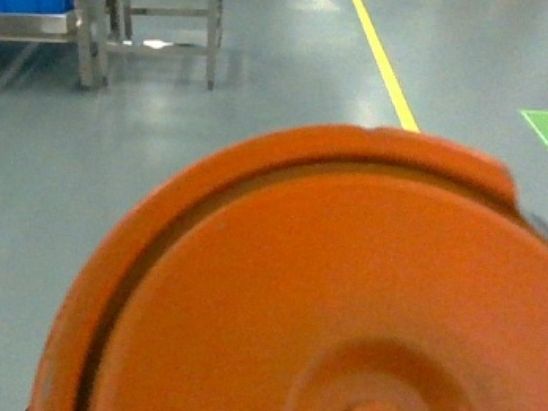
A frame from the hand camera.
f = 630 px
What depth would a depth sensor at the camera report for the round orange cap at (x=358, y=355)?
8.2 cm
